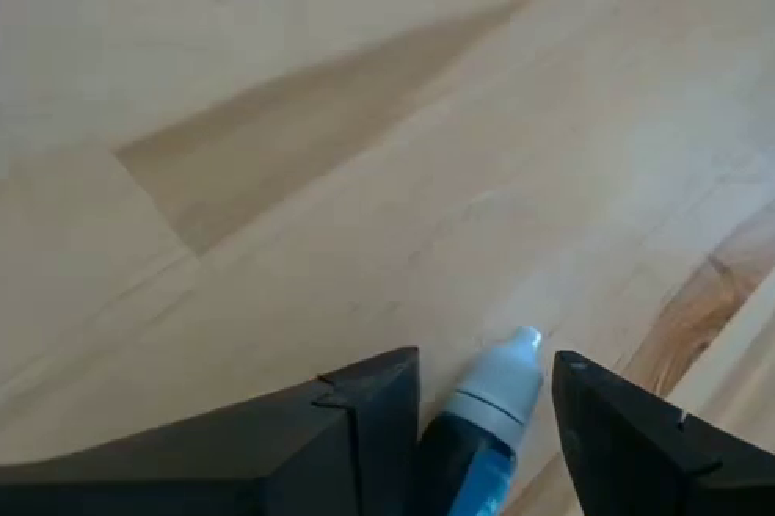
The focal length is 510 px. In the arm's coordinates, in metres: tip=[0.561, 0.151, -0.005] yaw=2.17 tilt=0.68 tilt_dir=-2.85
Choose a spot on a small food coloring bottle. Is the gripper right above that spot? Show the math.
Small food coloring bottle: pixel (473, 447)
Spot straight below the gripper: (493, 368)
Error right in the image ≈ -0.009 m
Error up in the image ≈ -0.015 m
Image right, in the arm's axes = (cos(yaw), sin(yaw)) = (cos(2.17), sin(2.17)) = (-0.564, 0.826)
Image up, in the arm's axes = (-sin(yaw), cos(yaw)) = (-0.826, -0.564)
Move = error right × image right + error up × image up = -0.009 × (-0.564, 0.826) + (-0.015) × (-0.826, -0.564) = (0.017, 0.001) m
Goal = tip + move = (0.561, 0.151) + (0.017, 0.001) = (0.578, 0.152) m
Length of the move = √(0.017² + 0.001²) = 0.017 m
Lined up (within 0.02 m)? 0.017 < 0.02, so yes
